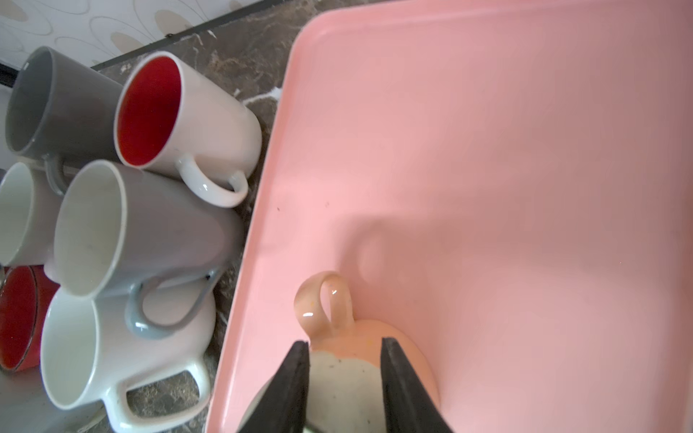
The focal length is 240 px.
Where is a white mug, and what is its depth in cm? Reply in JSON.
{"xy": [186, 132], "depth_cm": 16.4}
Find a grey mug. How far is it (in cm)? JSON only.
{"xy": [63, 100], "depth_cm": 17.0}
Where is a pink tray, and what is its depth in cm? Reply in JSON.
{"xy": [480, 164], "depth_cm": 15.9}
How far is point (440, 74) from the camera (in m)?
0.176
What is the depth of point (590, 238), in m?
0.133
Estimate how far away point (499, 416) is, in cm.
14.0
